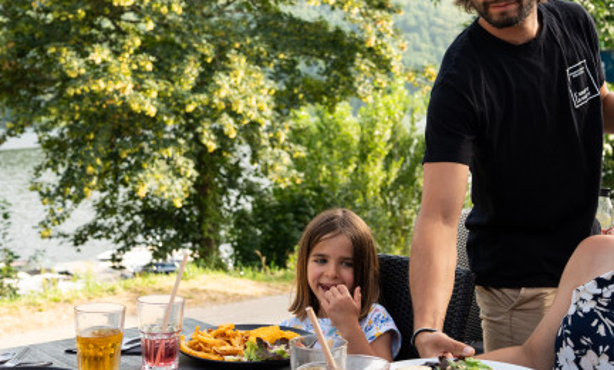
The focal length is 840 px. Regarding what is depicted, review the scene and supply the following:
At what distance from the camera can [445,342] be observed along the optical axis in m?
2.01

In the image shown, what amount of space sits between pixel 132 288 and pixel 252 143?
9.94 ft

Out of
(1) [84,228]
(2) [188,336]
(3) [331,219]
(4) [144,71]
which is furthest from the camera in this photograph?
(1) [84,228]

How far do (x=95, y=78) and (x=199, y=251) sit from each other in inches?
121

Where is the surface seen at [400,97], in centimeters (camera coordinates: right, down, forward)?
(115, -108, 1037)

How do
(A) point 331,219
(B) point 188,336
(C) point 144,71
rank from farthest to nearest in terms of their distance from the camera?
(C) point 144,71 > (A) point 331,219 > (B) point 188,336

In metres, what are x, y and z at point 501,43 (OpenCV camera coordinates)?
(0.59, -0.43, 2.52)

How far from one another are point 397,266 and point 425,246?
1.79 feet

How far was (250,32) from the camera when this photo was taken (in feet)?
34.5

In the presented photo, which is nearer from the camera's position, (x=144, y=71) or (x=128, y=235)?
(x=144, y=71)

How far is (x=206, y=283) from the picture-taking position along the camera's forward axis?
27.1ft

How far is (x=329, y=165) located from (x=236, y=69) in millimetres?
1682

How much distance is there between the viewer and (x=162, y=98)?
9.41 metres

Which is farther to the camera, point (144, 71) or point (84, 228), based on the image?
point (84, 228)

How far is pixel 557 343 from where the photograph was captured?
6.87ft

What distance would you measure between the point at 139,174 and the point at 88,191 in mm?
711

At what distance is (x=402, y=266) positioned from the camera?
2832mm

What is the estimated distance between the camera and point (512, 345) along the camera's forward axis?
260cm

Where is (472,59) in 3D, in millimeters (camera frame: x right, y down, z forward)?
(489, -372, 2471)

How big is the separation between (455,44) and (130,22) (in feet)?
25.8

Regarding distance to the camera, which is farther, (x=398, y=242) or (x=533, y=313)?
(x=398, y=242)

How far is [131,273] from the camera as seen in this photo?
454 inches

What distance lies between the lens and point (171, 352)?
2.16 meters
